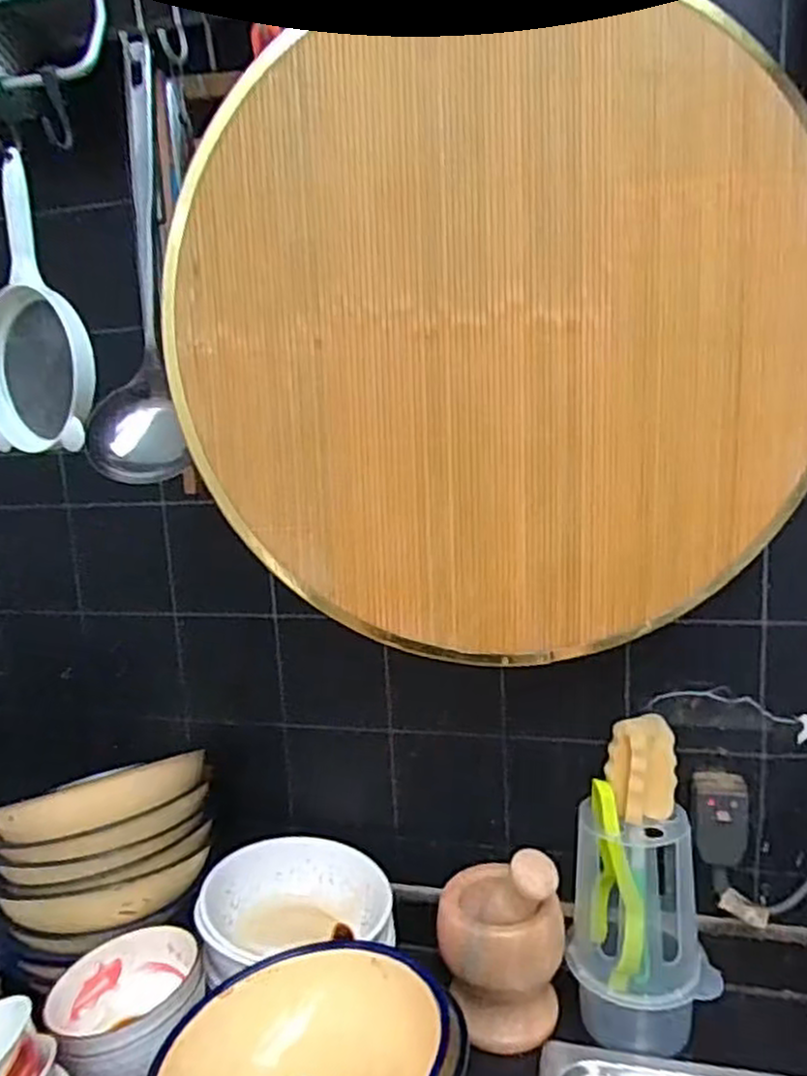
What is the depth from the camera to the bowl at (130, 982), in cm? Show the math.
Edge pixels: (46, 1027), (195, 938)
Real size parallel to the image plane ~ 13.2 cm
Apparent size = sqrt((195 - 46)**2 + (1027 - 938)**2) = 174 px
Focal length ~ 740 px
Distance from the camera = focal length * real size / apparent size = 740 * 13.2 / 174 = 56.1 cm
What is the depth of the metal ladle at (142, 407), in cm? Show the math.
Edge pixels: (122, 42), (159, 484)
Real size parallel to the image plane ~ 31.2 cm
Apparent size = sqrt((159 - 122)**2 + (484 - 42)**2) = 444 px
Distance from the camera = focal length * real size / apparent size = 740 * 31.2 / 444 = 52.0 cm
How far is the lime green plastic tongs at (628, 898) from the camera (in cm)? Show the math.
Edge pixels: (609, 784), (612, 989)
Real size parallel to the image plane ~ 16.5 cm
Apparent size = sqrt((612 - 609)**2 + (989 - 784)**2) = 205 px
Distance from the camera = focal length * real size / apparent size = 740 * 16.5 / 205 = 59.6 cm
